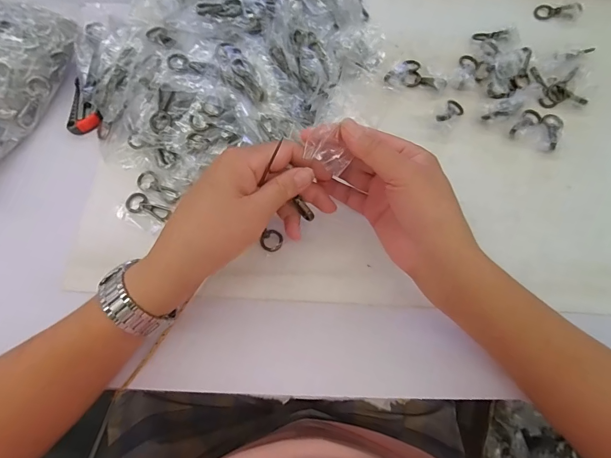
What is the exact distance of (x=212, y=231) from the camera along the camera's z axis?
269 millimetres

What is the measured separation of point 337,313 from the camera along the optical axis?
1.154 ft

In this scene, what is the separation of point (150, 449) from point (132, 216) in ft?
0.926

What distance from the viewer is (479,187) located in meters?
0.390

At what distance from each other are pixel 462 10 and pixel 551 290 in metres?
0.371

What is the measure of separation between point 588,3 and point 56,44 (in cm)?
63.4

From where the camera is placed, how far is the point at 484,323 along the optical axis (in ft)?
0.893

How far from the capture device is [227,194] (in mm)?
273

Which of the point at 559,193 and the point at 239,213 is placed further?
the point at 559,193

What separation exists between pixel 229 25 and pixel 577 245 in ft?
1.455

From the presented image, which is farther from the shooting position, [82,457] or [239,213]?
[82,457]

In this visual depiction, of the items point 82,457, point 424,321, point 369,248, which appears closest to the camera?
point 424,321

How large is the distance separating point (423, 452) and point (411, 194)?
1.141ft

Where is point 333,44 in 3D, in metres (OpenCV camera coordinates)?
(0.032, -0.211, 0.415)

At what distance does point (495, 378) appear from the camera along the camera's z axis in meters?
0.297

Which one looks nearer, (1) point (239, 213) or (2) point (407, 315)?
(1) point (239, 213)

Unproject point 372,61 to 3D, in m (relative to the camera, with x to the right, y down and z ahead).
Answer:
(0.081, -0.201, 0.433)

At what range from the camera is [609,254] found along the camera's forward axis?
0.368 metres

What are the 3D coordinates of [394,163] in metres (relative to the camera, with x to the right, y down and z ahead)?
(0.070, -0.051, 0.280)

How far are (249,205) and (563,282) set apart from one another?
32.1 cm

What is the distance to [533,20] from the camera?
1.479ft

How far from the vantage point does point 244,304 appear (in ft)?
1.152

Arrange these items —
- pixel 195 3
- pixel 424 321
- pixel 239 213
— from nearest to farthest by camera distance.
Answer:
pixel 239 213 → pixel 424 321 → pixel 195 3
